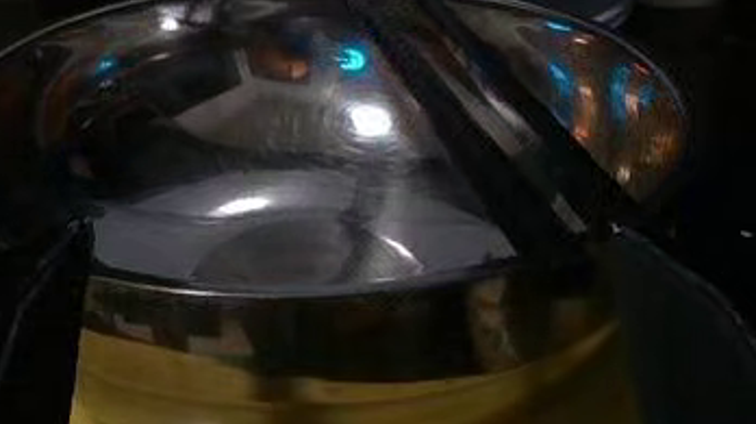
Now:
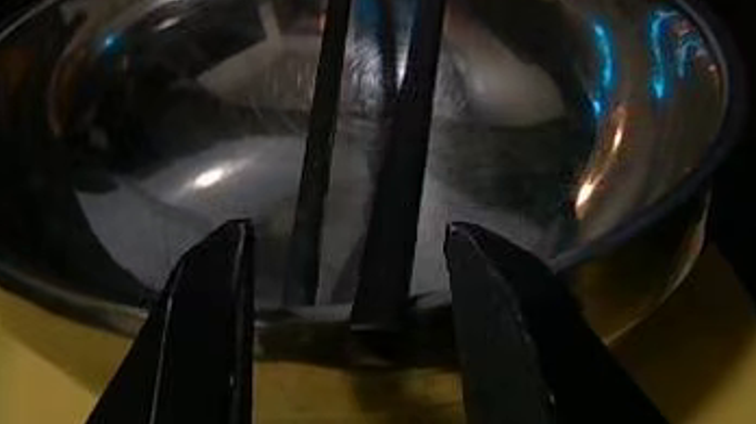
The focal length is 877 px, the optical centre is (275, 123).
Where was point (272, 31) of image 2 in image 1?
[247, 77]
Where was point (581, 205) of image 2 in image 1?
hidden
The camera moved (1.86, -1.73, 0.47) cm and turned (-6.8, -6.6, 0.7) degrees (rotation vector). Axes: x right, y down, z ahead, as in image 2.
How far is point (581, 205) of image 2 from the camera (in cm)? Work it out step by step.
In image 1: hidden, so can't triangulate
Depth ≈ 18.9 cm
